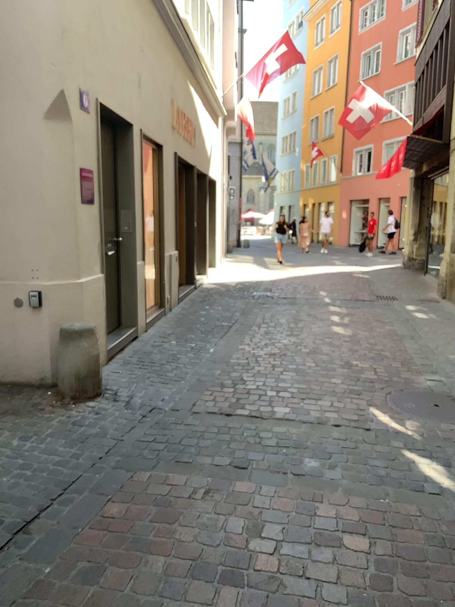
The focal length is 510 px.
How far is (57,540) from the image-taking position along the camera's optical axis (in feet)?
7.09

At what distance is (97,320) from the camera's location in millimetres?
4480

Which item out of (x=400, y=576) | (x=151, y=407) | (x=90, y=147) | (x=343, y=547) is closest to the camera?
(x=400, y=576)

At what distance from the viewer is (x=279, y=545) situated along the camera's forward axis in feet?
6.99

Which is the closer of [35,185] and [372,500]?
[372,500]

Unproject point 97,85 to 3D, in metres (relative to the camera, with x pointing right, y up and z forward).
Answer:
(-1.17, 1.93, 4.55)

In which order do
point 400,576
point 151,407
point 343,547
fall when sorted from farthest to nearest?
point 151,407, point 343,547, point 400,576

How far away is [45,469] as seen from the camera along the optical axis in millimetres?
2766

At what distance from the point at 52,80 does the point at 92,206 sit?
1046mm

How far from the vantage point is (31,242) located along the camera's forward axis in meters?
3.93

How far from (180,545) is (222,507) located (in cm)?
34

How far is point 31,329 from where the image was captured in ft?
13.1

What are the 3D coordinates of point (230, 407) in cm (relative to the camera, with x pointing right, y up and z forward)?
(1, -78, 373)

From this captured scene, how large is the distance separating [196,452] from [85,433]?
756mm

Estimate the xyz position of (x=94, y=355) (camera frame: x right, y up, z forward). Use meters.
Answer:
(-1.01, -0.41, 3.84)

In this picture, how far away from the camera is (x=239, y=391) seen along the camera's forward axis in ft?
13.4

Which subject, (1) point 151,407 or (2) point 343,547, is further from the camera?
(1) point 151,407

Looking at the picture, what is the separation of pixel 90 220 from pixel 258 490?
2823 mm

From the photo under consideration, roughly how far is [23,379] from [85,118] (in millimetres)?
2171

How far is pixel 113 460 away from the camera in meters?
2.89

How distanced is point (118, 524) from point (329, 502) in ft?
3.28

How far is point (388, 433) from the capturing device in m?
3.32
